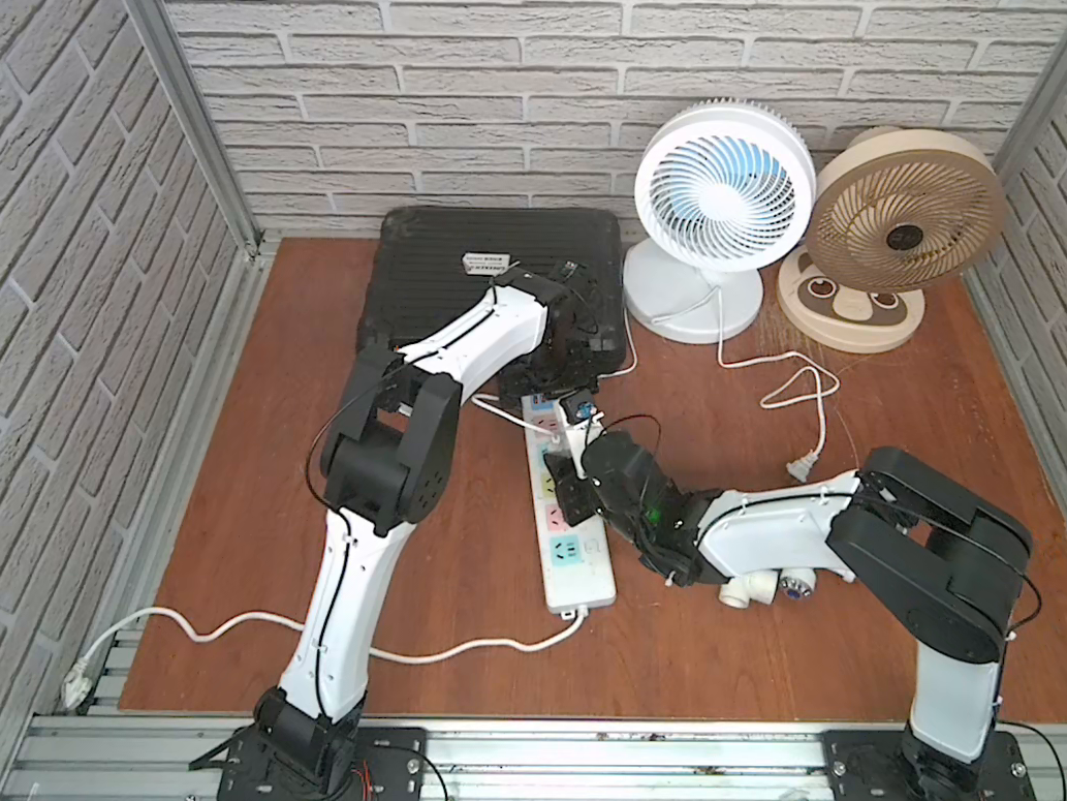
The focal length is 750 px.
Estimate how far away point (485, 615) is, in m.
0.855
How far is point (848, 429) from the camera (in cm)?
101.2
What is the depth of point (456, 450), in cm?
62.3
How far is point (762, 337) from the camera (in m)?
1.105
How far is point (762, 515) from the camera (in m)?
0.615
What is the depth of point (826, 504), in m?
0.556
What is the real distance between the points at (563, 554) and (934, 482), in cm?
45.7
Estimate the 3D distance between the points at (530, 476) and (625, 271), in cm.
35.9
